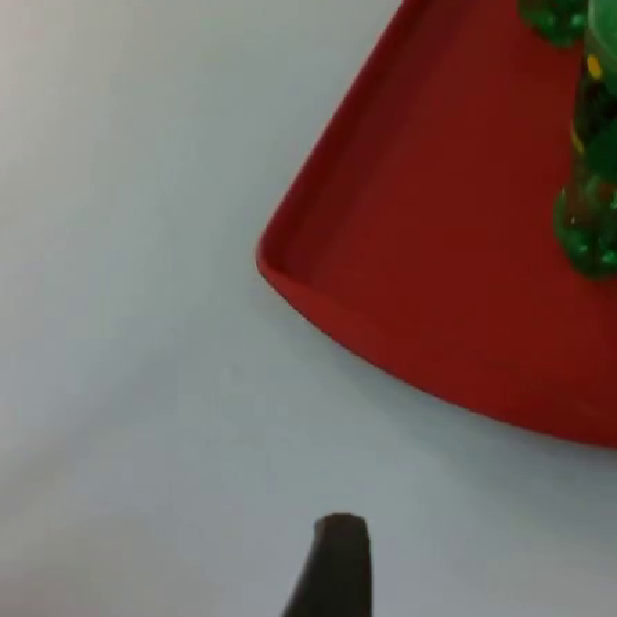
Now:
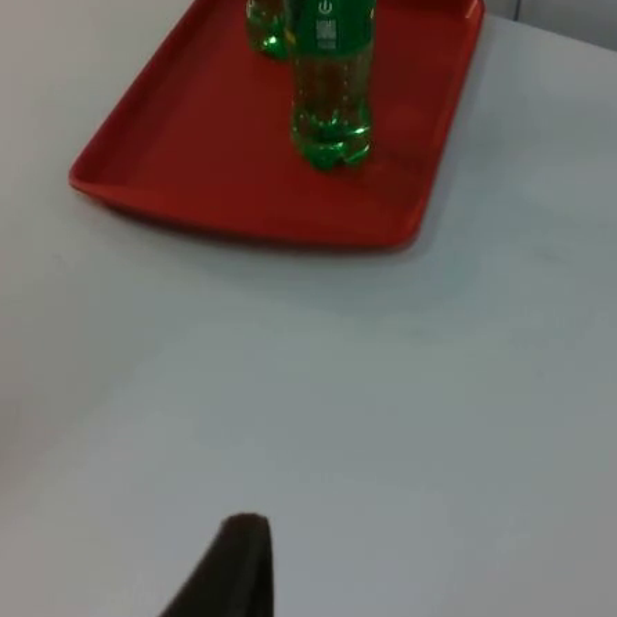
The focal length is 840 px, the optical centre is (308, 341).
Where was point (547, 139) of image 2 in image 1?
out of view
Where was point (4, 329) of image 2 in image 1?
[170, 489]
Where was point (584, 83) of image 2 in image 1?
out of view
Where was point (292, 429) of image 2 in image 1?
out of view
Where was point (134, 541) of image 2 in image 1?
out of view
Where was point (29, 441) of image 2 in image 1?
out of view
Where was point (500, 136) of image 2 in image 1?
out of view
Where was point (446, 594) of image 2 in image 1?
out of view
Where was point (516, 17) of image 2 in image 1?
out of view
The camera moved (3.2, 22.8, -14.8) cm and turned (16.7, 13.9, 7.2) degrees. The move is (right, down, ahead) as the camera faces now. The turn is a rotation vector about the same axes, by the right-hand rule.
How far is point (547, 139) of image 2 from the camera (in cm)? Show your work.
Match in image 1: out of view, so can't triangulate
Estimated depth ≈ 64.4 cm
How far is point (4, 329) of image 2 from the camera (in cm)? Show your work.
Match in image 1: (170, 489)
Lens distortion: small
Corrected for the turn = (170, 489) rotated by (-16.7, -13.9, -7.2) degrees = (-41, 822)
Shift in y = 822 - 329 = 493 px
Pixels from centre = 822 - 341 = 481 px
Depth = (focal length · move down - pixels from centre · move ahead) / shift = (840 · 22.8 - 481 · (-14.8)) / 493 = (19152 - (-7118.8)) / 493 = 26270.8 / 493 = 53.3 cm
